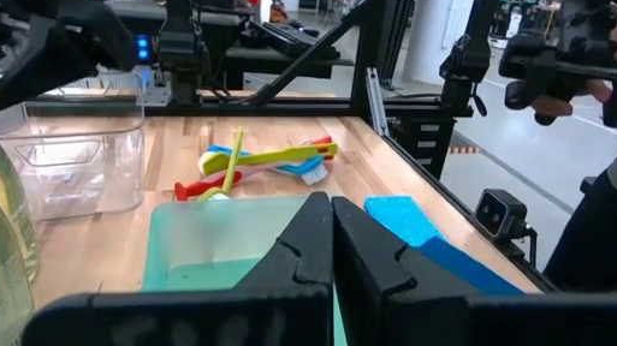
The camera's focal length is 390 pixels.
To keep the blue brush at (396, 212) from colliding with the red brush handle at (190, 190), which sideways direction in the image should it not be moved, left or right?
left
If a crop box centered on the red brush handle at (190, 190) were slid until it was centered on the blue brush at (396, 212), would it slide left or right?
right
